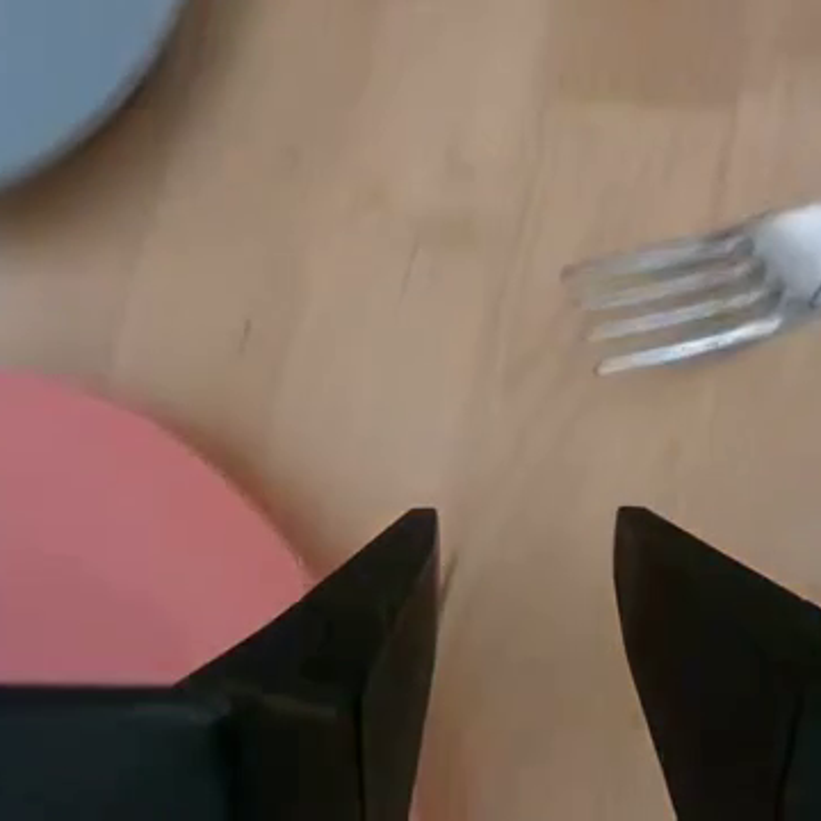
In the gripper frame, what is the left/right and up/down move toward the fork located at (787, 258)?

Right by 61mm; up by 34mm.

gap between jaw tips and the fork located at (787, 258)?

94mm.

